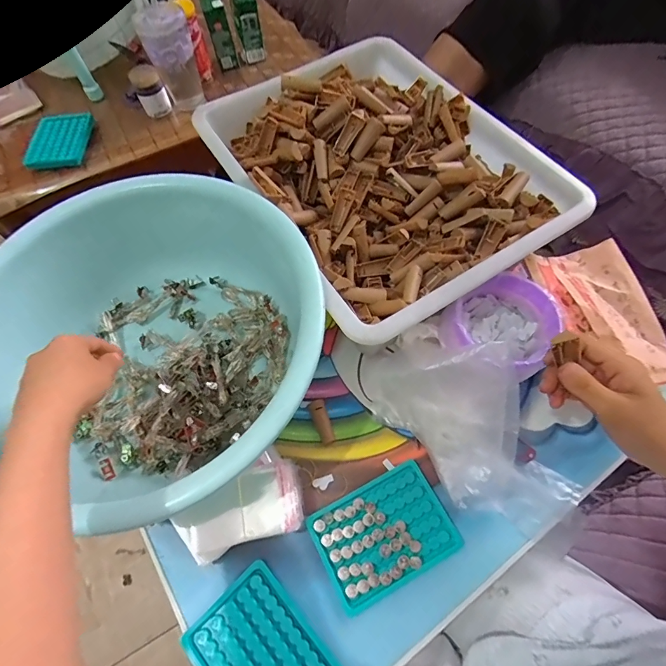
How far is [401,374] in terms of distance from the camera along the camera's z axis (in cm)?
42.4

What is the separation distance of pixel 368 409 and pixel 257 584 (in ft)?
0.679

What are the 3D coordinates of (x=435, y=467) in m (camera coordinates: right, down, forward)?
(0.109, 0.143, 0.419)

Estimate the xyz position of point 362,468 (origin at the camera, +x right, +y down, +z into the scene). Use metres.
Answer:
(0.032, 0.148, 0.432)

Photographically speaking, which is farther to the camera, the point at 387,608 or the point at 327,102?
the point at 327,102

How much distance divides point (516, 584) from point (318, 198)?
19.19 inches

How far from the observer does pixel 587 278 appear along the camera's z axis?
458 millimetres

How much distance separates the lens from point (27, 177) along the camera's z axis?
2.232ft

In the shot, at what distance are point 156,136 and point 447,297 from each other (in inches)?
25.15

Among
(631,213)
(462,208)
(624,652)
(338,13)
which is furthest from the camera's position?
(338,13)

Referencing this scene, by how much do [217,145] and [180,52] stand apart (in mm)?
309

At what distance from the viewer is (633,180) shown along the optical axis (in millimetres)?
728

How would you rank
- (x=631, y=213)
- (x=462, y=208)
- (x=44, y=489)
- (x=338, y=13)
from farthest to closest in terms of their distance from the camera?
(x=338, y=13), (x=631, y=213), (x=462, y=208), (x=44, y=489)

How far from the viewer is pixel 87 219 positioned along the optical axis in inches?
18.10

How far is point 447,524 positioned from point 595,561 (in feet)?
0.744

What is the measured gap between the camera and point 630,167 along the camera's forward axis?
2.400ft

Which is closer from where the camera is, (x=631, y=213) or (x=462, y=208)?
(x=462, y=208)

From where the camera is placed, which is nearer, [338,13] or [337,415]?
[337,415]

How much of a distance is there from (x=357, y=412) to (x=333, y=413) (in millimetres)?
29

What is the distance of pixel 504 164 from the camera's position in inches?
19.22

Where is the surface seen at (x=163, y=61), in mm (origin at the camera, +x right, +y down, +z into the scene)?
(-286, -458, 664)

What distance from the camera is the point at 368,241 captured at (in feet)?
1.545

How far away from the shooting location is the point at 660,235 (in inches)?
29.27
